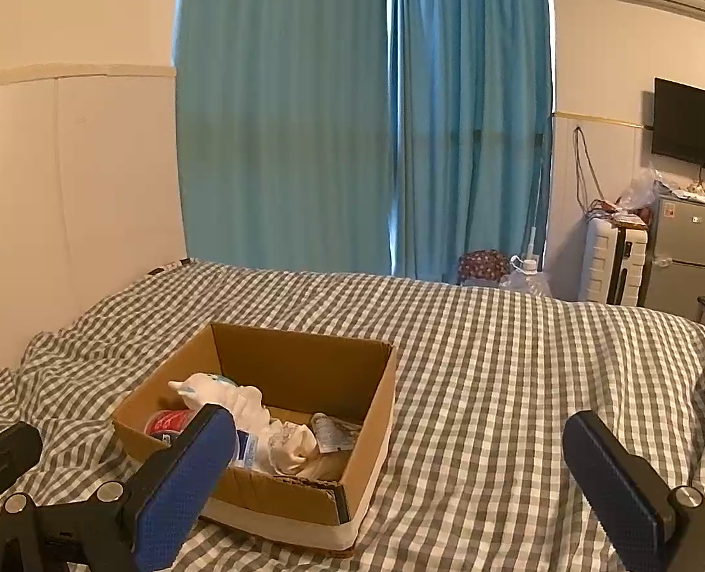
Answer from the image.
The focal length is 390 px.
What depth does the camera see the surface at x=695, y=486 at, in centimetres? about 22.2 cm
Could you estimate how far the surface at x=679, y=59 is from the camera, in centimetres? about 129.8 cm
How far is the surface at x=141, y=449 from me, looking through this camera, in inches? about 10.7 in
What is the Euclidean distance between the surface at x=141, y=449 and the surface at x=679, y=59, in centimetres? about 255.3 cm
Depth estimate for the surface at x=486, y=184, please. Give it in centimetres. about 216.0 cm
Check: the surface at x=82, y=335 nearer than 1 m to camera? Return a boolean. true
